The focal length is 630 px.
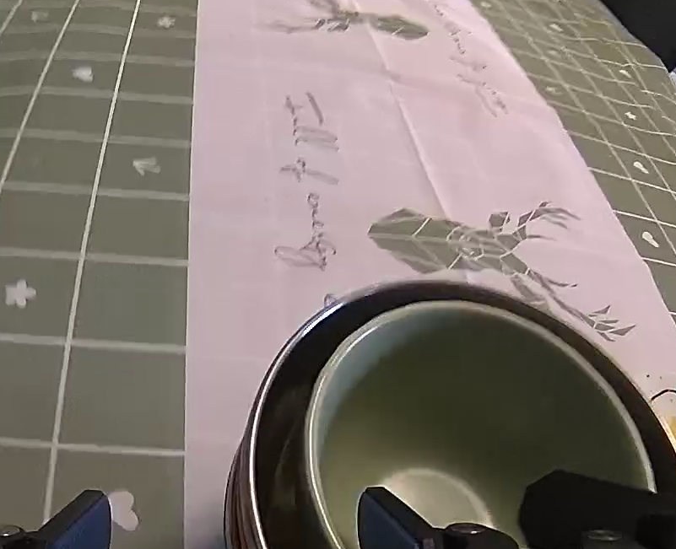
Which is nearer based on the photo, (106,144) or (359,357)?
(359,357)

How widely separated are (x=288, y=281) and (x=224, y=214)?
0.166 feet

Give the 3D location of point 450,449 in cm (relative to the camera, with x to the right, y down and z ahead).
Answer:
(3.7, 5.4, 19.3)

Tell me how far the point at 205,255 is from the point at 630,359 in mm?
233

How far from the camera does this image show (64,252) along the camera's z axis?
0.266m

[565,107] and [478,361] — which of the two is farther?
[565,107]

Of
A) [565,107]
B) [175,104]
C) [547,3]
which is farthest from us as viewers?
[547,3]

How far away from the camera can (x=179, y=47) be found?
0.418 meters

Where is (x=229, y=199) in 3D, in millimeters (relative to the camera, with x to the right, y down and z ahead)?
(-54, -39, 318)

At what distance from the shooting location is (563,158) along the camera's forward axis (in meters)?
0.451

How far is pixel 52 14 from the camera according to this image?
42.1 cm

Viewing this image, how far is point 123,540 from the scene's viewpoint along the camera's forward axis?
19.0 centimetres

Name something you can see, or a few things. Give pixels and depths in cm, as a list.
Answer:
- pale green ceramic bowl (467, 422): 19.1 cm
- white table runner (364, 94): 43.0 cm

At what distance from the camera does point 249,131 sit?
0.364m

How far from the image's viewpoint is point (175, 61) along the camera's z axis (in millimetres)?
402

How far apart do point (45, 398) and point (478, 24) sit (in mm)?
553

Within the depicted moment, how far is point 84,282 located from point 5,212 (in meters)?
0.064

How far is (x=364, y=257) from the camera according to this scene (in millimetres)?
314
